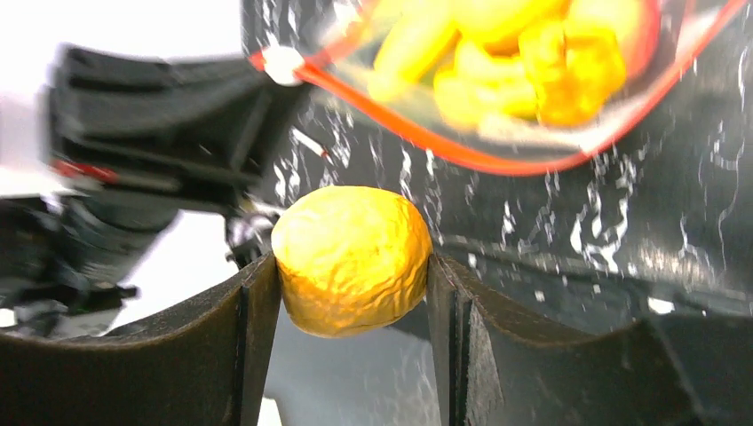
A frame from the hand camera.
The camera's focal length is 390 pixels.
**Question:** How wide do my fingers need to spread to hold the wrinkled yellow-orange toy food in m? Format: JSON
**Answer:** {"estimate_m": 0.053}

